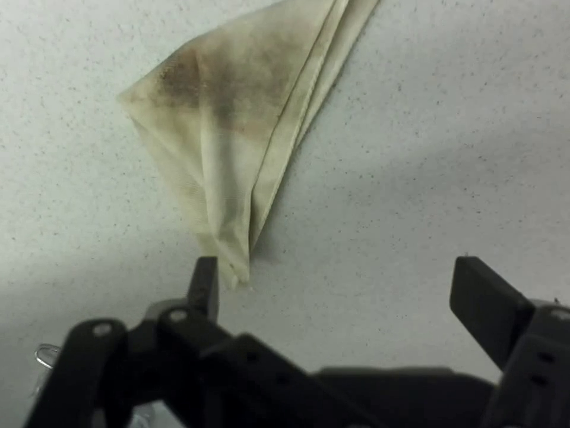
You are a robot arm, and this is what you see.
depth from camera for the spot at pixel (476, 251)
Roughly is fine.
42 centimeters.
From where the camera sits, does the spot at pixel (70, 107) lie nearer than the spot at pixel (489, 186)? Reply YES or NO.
YES.
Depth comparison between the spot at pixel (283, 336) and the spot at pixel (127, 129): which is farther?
The spot at pixel (283, 336).
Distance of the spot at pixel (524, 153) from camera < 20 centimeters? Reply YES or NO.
NO.
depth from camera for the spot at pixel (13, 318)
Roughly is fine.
44 centimeters.
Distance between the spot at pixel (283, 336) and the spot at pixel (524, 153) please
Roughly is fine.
28 centimeters.
